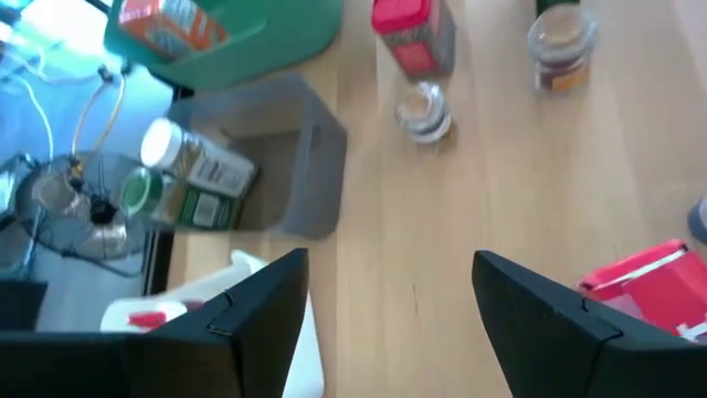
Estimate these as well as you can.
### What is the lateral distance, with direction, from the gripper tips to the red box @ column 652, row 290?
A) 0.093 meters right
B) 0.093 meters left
A)

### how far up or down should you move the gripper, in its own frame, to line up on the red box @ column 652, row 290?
0.015 meters down

